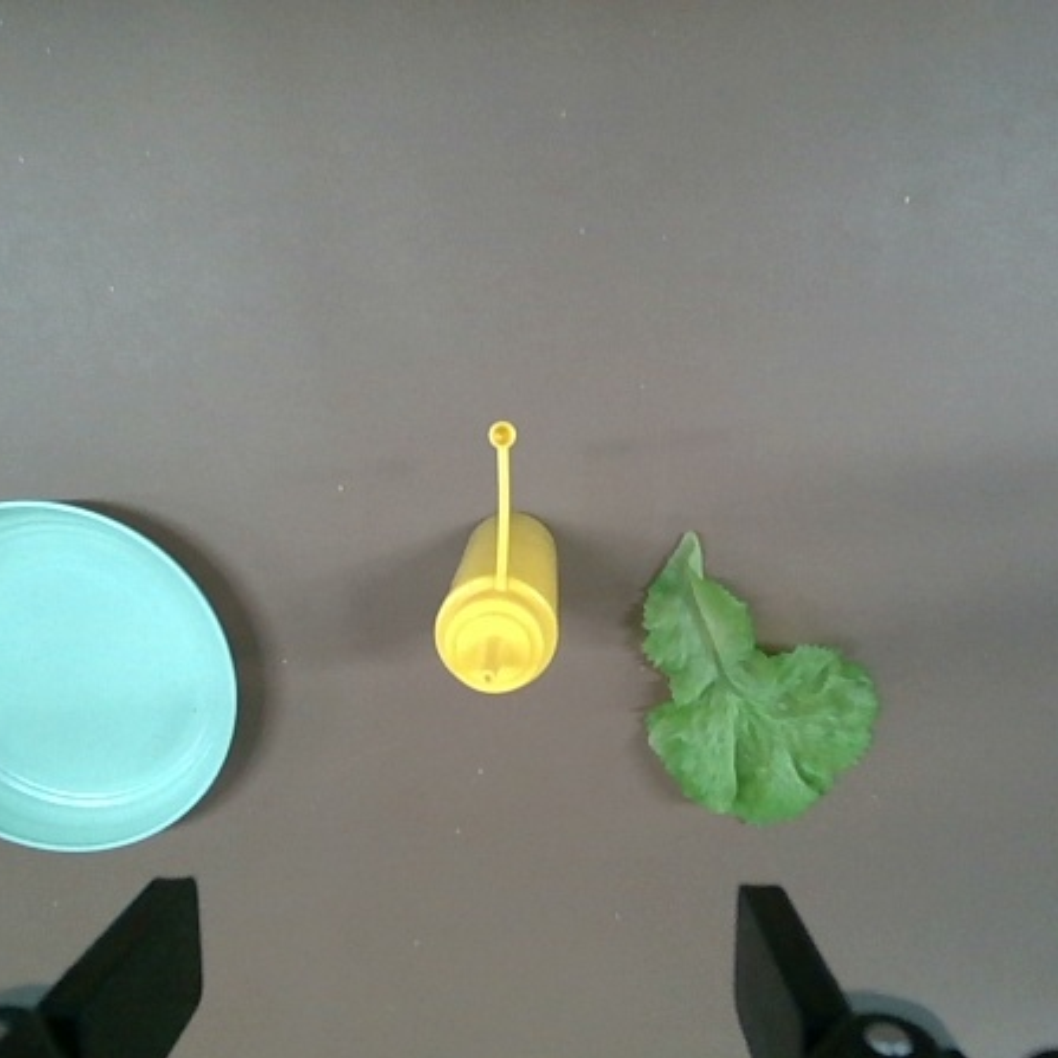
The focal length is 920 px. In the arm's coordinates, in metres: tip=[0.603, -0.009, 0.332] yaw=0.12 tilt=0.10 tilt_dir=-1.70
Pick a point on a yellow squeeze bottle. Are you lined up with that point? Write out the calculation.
Yellow squeeze bottle: at (495, 626)
Where the gripper would land: (513, 631)
Offset right in the picture ≈ -0.006 m
Offset up in the picture ≈ 0.002 m
Picture right, in the arm's axes = (cos(yaw), sin(yaw)) = (cos(0.12), sin(0.12)) = (0.993, 0.120)
Picture up, in the arm's axes = (-sin(yaw), cos(yaw)) = (-0.120, 0.993)
Move = offset right · picture right + offset up · picture up = -0.006 · (0.993, 0.120) + 0.002 · (-0.120, 0.993) = (-0.006, 0.001) m
Goal = tip + move = (0.603, -0.009) + (-0.006, 0.001) = (0.597, -0.008) m
Distance to move = √((-0.006)² + 0.001²) = 0.006 m
Lined up (within 0.02 m)? 0.006 < 0.02, so yes
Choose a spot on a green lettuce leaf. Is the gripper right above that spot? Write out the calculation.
Green lettuce leaf: at (758, 732)
Where the gripper would land: (513, 631)
Offset right in the picture ≈ 0.127 m
Offset up in the picture ≈ -0.099 m
Picture right, in the arm's axes = (cos(yaw), sin(yaw)) = (cos(0.12), sin(0.12)) = (0.993, 0.120)
Picture up, in the arm's axes = (-sin(yaw), cos(yaw)) = (-0.120, 0.993)
Move = offset right · picture right + offset up · picture up = 0.127 · (0.993, 0.120) + (-0.099) · (-0.120, 0.993) = (0.138, -0.083) m
Goal = tip + move = (0.603, -0.009) + (0.138, -0.083) = (0.741, -0.092) m
Distance to move = √(0.138² + (-0.083)²) = 0.161 m
Lined up (within 0.02 m)? 0.161 ≥ 0.02, so no
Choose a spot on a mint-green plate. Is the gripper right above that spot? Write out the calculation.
Mint-green plate: at (53, 673)
Where the gripper would land: (513, 631)
Offset right in the picture ≈ -0.261 m
Offset up in the picture ≈ -0.064 m
Picture right, in the arm's axes = (cos(yaw), sin(yaw)) = (cos(0.12), sin(0.12)) = (0.993, 0.120)
Picture up, in the arm's axes = (-sin(yaw), cos(yaw)) = (-0.120, 0.993)
Move = offset right · picture right + offset up · picture up = -0.261 · (0.993, 0.120) + (-0.064) · (-0.120, 0.993) = (-0.251, -0.095) m
Goal = tip + move = (0.603, -0.009) + (-0.251, -0.095) = (0.352, -0.104) m
Distance to move = √((-0.251)² + (-0.095)²) = 0.268 m
Lined up (within 0.02 m)? 0.268 ≥ 0.02, so no
